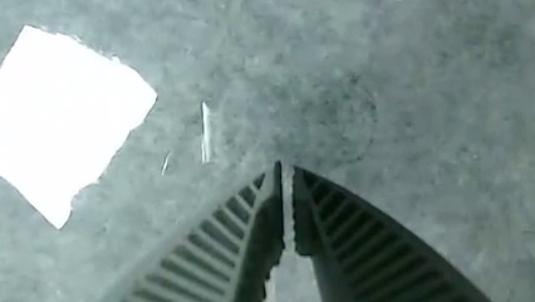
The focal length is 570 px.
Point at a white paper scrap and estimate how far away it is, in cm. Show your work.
Pixel: (49, 120)
Edge pixels: (8, 182), (97, 53)
Span in the image = sqrt((97 - 8)^2 + (182 - 53)^2) = 157 px
Physical span ≈ 3.9 cm
Depth = focal length * physical span / span in the image = 570 * 3.9 / 157 = 14.2 cm
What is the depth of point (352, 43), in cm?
13.9
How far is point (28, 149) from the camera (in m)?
0.136
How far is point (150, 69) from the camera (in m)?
0.135
